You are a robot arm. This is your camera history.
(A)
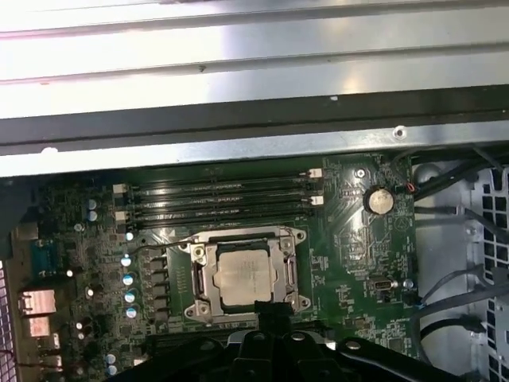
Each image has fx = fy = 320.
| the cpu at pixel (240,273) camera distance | 9.8 inches. |
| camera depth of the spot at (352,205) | 10.2 inches. |
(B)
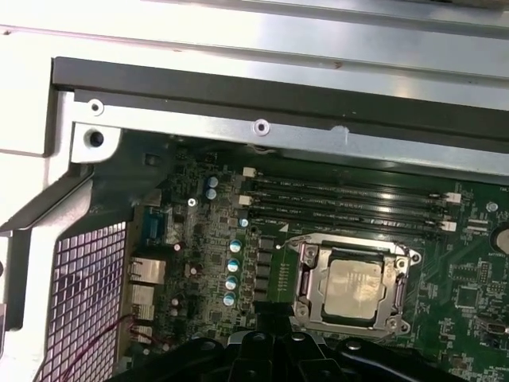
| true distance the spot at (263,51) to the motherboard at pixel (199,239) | 6.5 inches. |
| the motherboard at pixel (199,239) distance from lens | 9.8 inches. |
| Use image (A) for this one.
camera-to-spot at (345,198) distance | 10.2 inches. |
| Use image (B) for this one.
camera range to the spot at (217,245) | 9.8 inches. |
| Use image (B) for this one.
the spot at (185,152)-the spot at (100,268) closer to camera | The spot at (100,268). |
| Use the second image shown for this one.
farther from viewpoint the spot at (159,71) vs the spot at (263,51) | The spot at (263,51). |
